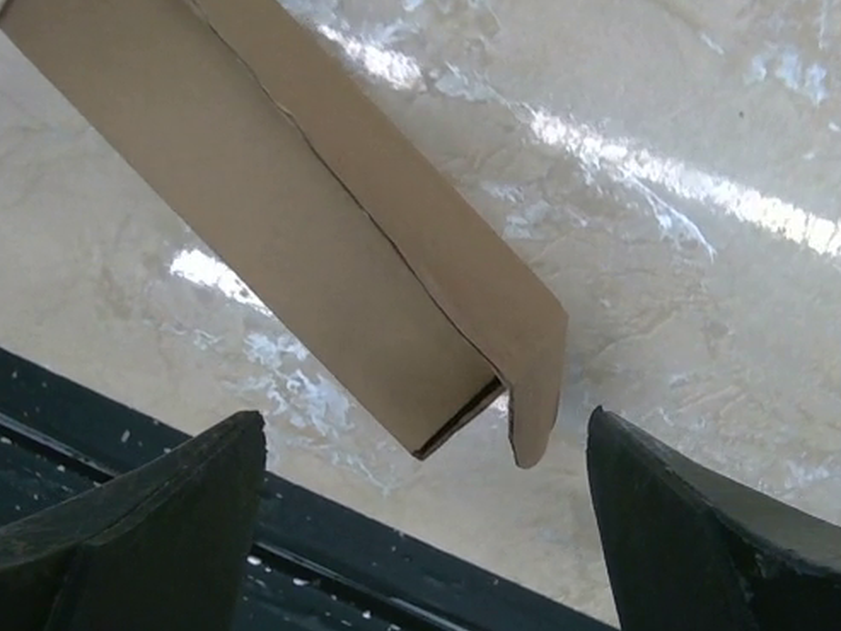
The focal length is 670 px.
fingertips to the plain brown cardboard paper box seen at [161, 36]	5.1 inches
